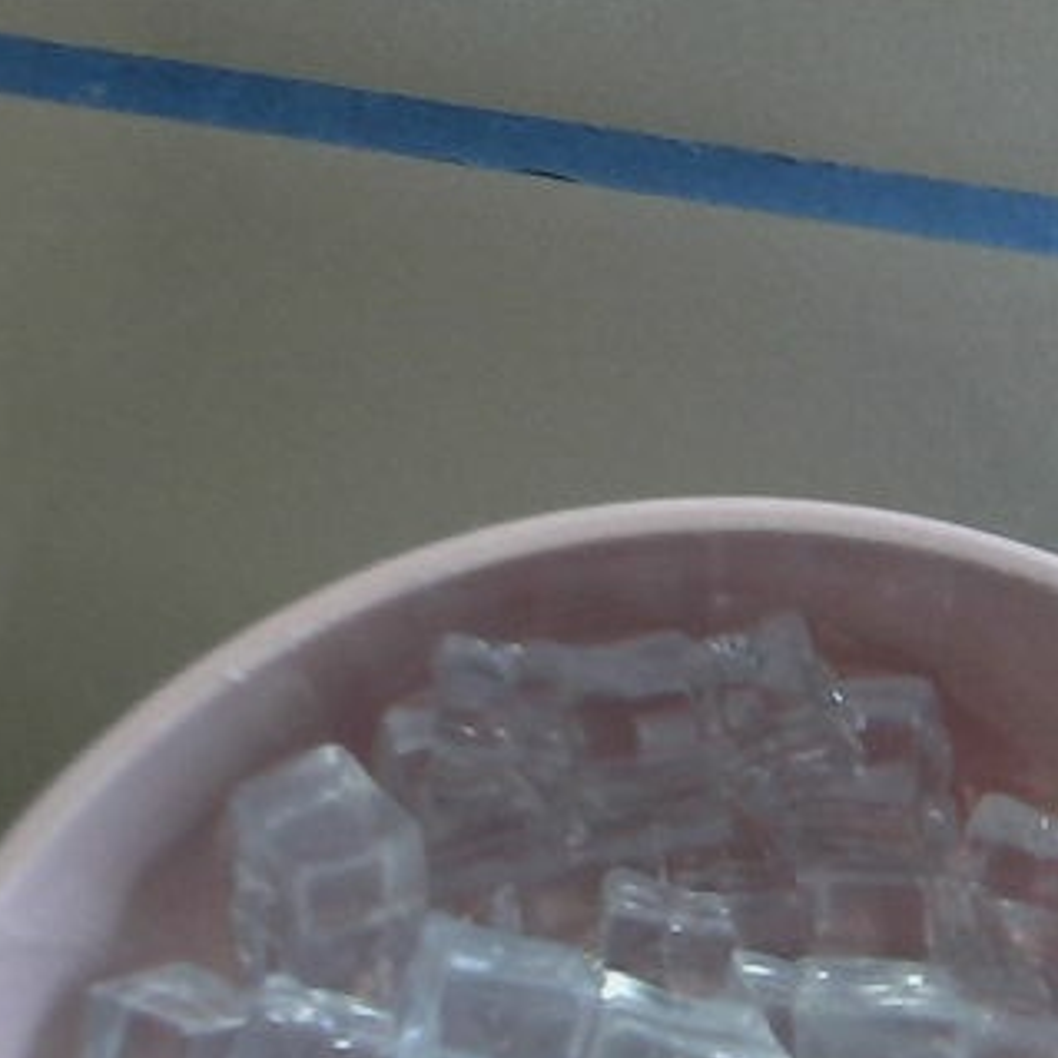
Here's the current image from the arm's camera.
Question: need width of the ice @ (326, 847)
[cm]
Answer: 2.7

